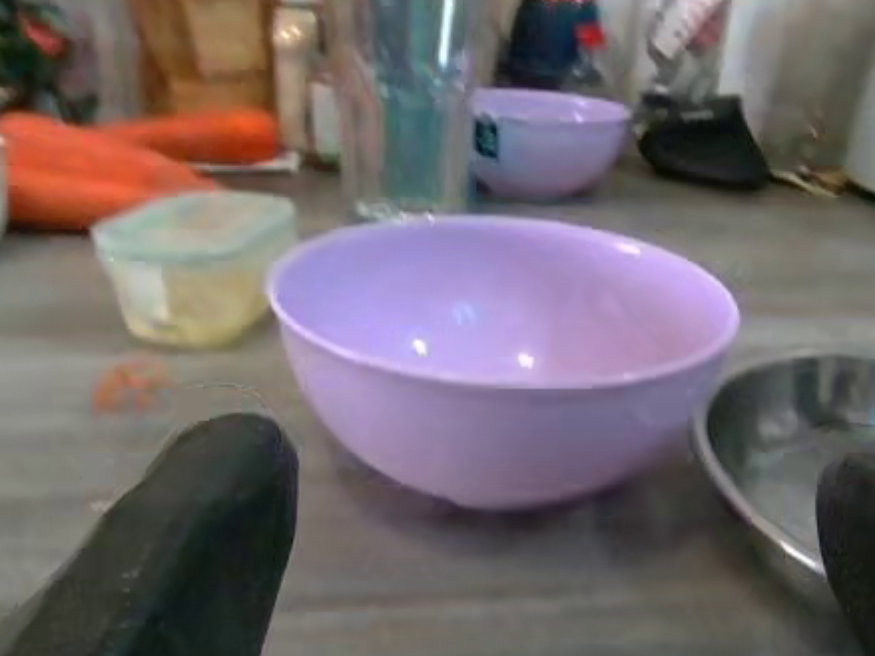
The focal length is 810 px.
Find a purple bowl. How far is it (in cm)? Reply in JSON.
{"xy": [501, 351], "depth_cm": 30.6}
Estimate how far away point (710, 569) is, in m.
0.24
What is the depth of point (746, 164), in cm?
66.3
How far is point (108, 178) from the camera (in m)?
0.47
